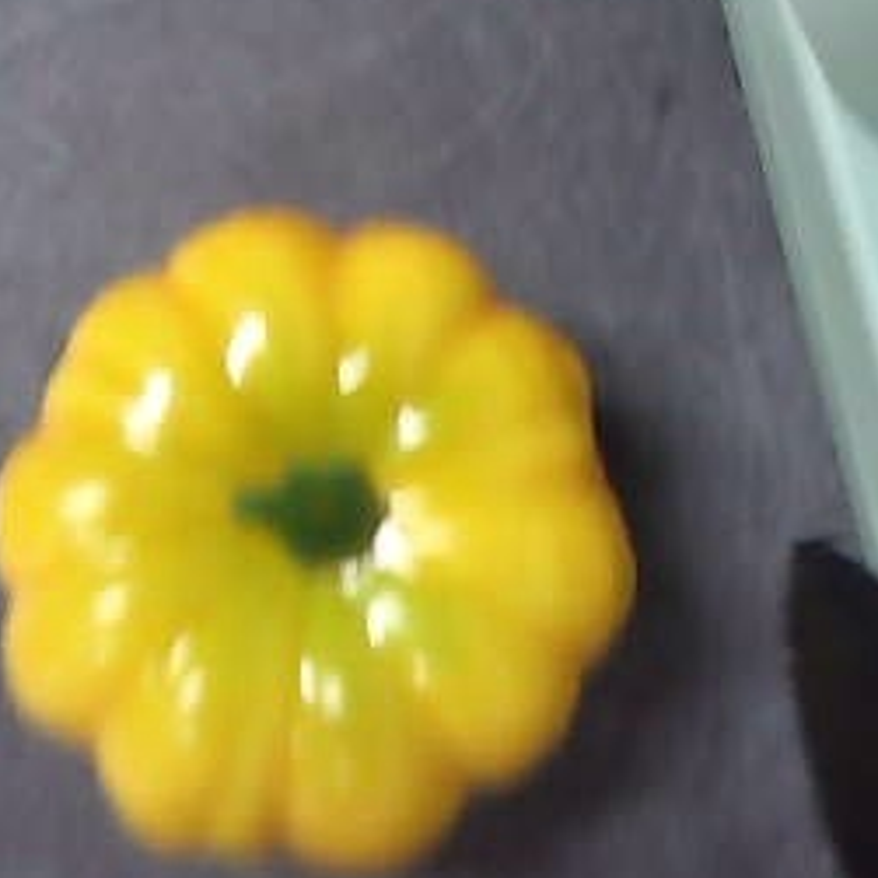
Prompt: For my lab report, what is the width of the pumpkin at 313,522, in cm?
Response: 7.5 cm

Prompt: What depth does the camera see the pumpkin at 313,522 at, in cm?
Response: 18.9 cm

